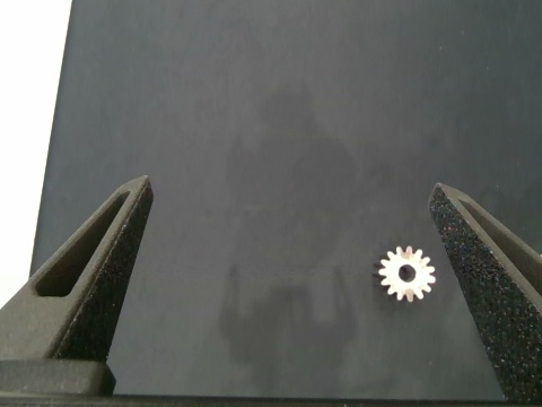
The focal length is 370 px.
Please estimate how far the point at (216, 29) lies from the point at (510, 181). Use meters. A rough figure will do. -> 0.38 meters.
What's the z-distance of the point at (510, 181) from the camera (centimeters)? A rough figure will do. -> 39 centimeters.
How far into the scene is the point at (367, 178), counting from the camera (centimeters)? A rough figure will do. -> 40 centimeters.
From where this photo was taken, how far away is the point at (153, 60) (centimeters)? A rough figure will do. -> 44 centimeters.
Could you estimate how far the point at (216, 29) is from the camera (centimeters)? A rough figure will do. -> 45 centimeters.
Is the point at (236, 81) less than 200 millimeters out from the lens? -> No.
